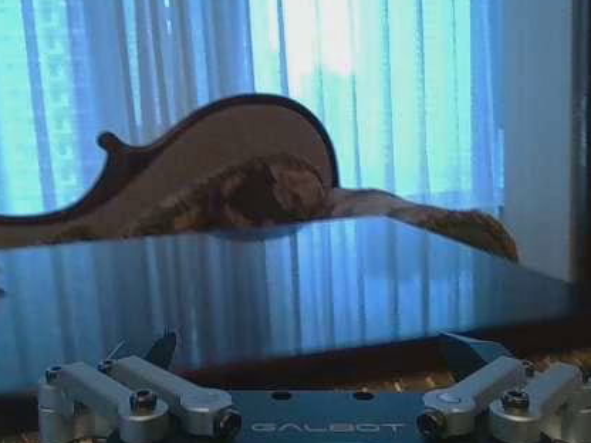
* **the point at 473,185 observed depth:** 2.90 m.
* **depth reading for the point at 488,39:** 2.81 m.
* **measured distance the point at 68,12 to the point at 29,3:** 0.16 m.
